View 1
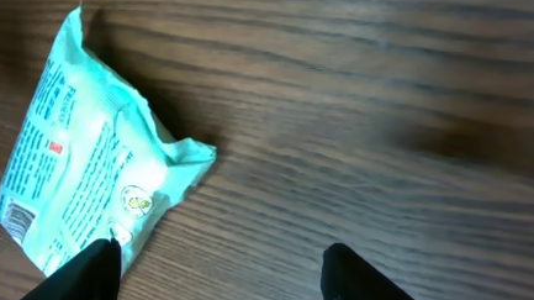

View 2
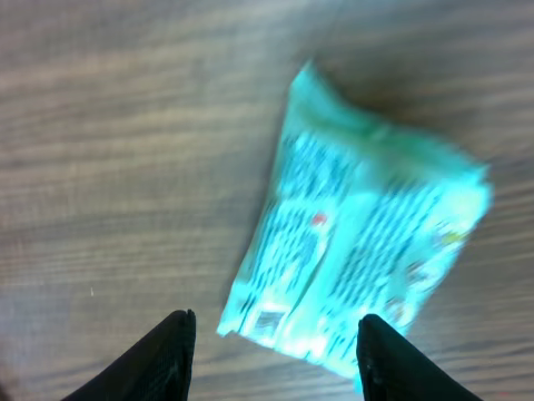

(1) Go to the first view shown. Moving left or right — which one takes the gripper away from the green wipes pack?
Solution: Right
